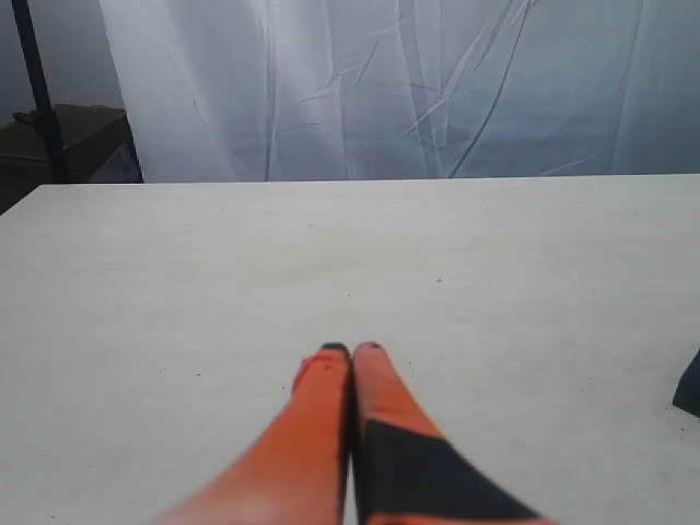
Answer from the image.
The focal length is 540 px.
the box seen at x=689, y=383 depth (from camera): 35 centimeters.
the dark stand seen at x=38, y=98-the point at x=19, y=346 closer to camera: The point at x=19, y=346.
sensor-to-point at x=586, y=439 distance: 34 centimeters.
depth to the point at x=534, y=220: 59 centimeters.
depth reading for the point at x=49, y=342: 43 centimeters.
